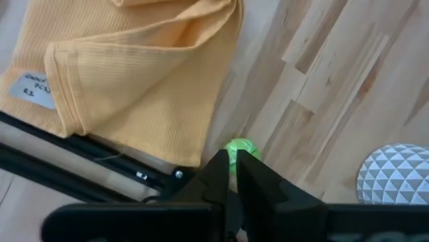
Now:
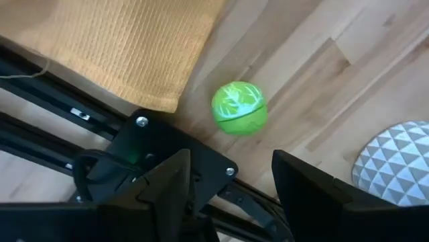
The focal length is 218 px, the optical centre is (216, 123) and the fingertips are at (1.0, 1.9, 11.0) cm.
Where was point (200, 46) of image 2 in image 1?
[208, 122]
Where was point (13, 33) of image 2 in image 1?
[108, 135]
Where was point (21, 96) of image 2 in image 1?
[109, 168]
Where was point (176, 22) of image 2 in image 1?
[193, 112]
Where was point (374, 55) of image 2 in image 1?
[329, 104]
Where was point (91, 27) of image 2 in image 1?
[147, 123]
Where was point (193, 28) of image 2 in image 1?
[202, 113]
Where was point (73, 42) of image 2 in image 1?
[137, 133]
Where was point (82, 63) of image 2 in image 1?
[142, 144]
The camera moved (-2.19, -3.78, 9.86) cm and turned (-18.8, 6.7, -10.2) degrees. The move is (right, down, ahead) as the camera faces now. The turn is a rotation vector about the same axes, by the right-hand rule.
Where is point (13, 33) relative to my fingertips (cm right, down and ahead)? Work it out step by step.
Same point in image 1: (108, 135)
Lens distortion: small
Corrected for the turn = (108, 135) rotated by (18.8, -6.7, 10.2) degrees = (73, 36)
Shift in x = 73 - 13 = 60 px
Pixels from centre = 73 - 216 = -143 px
Depth = (focal length · move right - pixels from centre · move ahead) / shift = (218 · (-2.19) - (-143) · 9.86) / 60 = (-477.42 - (-1409.98)) / 60 = 932.56 / 60 = 15.5 cm
Right of the camera ≈ -14.6 cm
Down from the camera ≈ -6.5 cm
From the fingertips = (right, down, depth) - fingertips = (-14.6, -6.5, 15.5) - (1.0, 1.9, 11.0) = (-15.6, -8.4, 4.5) cm
Between the fingers? no
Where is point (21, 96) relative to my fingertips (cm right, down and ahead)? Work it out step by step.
Same point in image 1: (109, 168)
Lens distortion: small
Corrected for the turn = (109, 168) rotated by (18.8, -6.7, 10.2) degrees = (75, 73)
Shift in x = 75 - 21 = 54 px
Pixels from centre = 75 - 216 = -141 px
Depth = (focal length · move right - pixels from centre · move ahead) / shift = (218 · (-2.19) - (-141) · 9.86) / 54 = (-477.42 - (-1390.26)) / 54 = 912.84 / 54 = 16.9 cm
Right of the camera ≈ -15.4 cm
Down from the camera ≈ -2.1 cm
From the fingertips = (right, down, depth) - fingertips = (-15.4, -2.1, 16.9) - (1.0, 1.9, 11.0) = (-16.4, -4.0, 5.9) cm
Between the fingers? no
